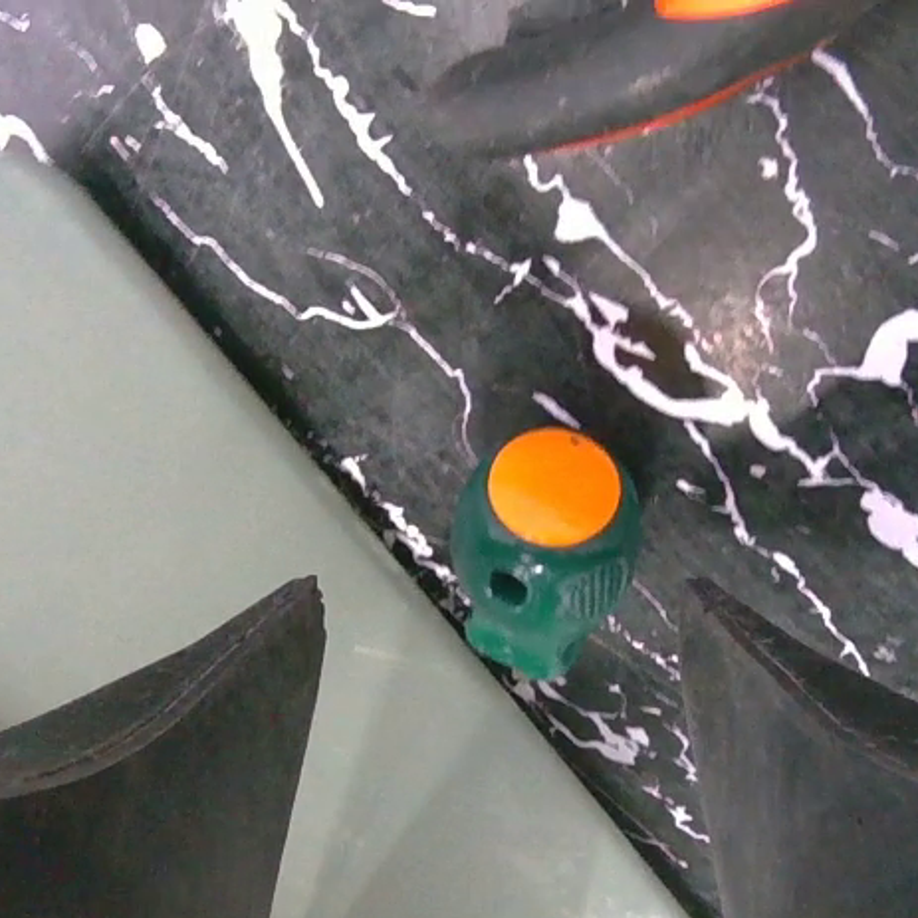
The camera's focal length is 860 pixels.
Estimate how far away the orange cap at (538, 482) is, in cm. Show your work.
Real span: about 2.2 cm
Edge pixels: (490, 466), (616, 508)
Span in the image = sqrt((616 - 490)^2 + (508 - 466)^2) = 133 px
Distance from the camera = focal length * real span / span in the image = 860 * 2.2 / 133 = 14.2 cm
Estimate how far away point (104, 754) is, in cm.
7.3
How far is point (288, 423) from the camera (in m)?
0.206
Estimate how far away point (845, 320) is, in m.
0.120
